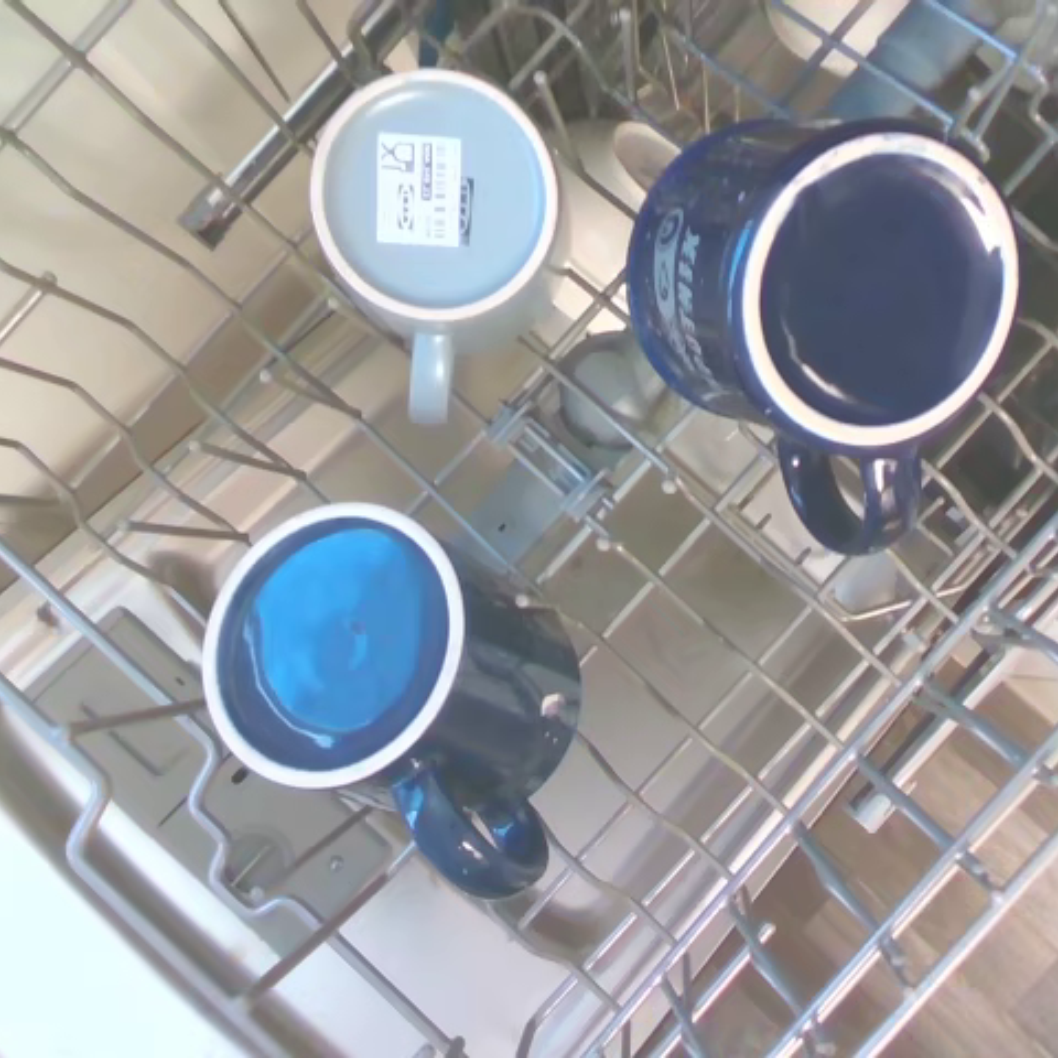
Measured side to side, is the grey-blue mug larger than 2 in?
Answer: Yes.
